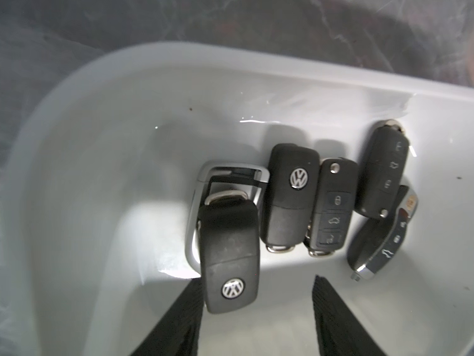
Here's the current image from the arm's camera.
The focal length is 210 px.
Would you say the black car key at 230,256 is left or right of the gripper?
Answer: Left.
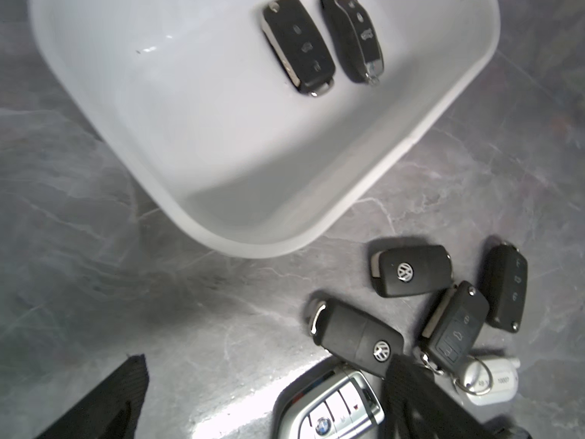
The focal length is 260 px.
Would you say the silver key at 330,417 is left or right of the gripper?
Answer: Right.
